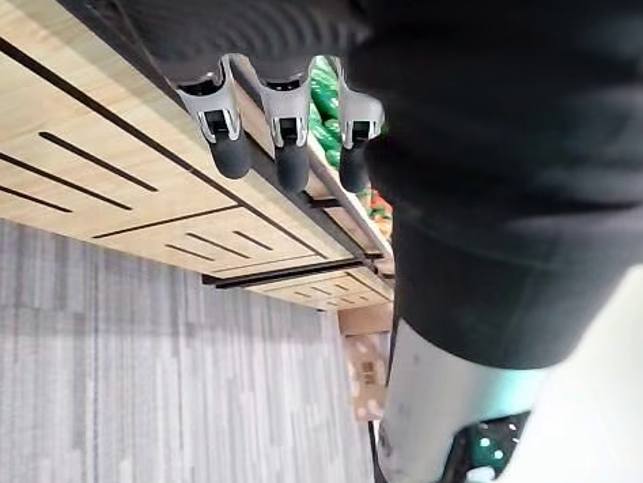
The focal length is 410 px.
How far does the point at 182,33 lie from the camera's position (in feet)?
0.29

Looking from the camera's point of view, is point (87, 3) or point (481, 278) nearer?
point (481, 278)

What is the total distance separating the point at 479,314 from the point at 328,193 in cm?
63.6

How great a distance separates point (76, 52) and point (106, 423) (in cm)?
80.0

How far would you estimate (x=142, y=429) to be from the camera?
96.8 cm

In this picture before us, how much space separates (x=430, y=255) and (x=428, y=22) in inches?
1.41

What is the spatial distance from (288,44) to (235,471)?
1453 mm

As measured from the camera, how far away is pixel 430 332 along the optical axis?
8.2 centimetres

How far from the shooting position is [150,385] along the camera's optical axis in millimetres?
1027

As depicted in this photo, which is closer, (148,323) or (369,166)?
(369,166)

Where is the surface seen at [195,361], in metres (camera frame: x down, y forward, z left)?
(0.359, 1.222, 0.377)

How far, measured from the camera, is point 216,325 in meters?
1.37

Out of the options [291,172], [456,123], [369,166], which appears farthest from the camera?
[291,172]

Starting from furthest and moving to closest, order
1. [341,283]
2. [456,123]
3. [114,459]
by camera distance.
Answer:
[341,283]
[114,459]
[456,123]

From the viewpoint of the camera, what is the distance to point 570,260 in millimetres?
63

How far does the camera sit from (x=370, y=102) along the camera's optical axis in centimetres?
14.5

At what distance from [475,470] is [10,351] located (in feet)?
2.93

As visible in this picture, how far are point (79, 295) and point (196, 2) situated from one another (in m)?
0.98

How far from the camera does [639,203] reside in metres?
0.06

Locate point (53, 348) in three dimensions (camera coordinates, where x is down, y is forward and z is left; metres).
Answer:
(0.214, 0.824, 0.529)

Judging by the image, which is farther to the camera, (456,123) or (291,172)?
(291,172)

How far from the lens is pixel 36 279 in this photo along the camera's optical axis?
827mm

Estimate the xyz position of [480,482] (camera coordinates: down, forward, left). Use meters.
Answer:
(0.059, 0.094, -0.039)
